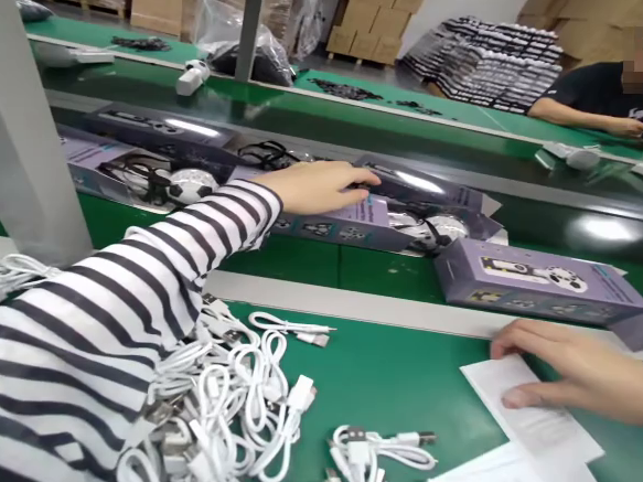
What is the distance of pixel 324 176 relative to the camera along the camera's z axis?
30.5cm

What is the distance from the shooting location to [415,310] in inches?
14.31

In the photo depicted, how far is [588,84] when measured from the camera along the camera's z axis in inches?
48.89

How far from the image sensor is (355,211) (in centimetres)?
39.5

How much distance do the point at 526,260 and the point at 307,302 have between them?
254 millimetres

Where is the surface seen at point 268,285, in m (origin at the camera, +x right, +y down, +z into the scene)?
(-0.053, 0.056, 0.347)

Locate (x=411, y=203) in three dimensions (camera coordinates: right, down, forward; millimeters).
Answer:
(125, -72, 489)

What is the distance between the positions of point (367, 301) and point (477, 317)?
0.11m

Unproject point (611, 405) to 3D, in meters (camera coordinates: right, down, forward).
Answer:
(0.204, 0.152, 0.276)

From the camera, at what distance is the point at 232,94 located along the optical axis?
91.2 centimetres

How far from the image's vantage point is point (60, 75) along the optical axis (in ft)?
2.28

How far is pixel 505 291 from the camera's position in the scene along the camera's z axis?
38.3 cm

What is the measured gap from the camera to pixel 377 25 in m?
3.90

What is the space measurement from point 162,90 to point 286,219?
64.0 centimetres

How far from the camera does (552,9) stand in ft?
11.56
